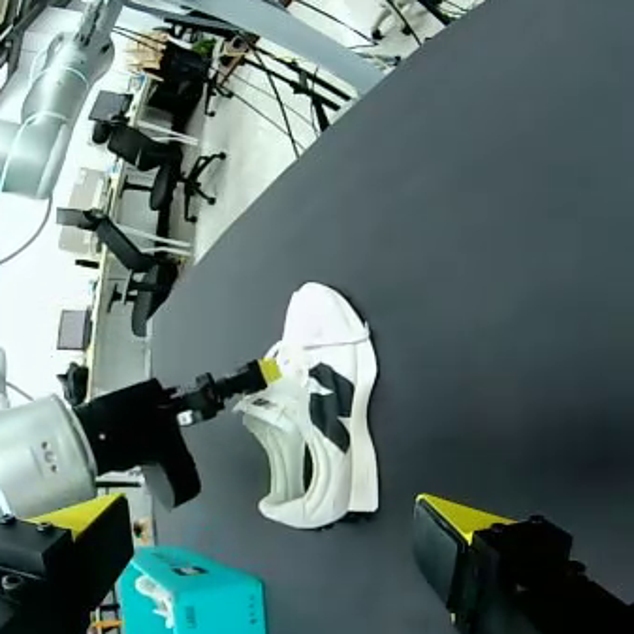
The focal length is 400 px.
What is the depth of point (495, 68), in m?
0.312
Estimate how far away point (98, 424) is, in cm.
28.8
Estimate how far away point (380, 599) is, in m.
0.376
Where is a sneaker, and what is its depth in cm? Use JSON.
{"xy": [307, 422], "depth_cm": 40.3}
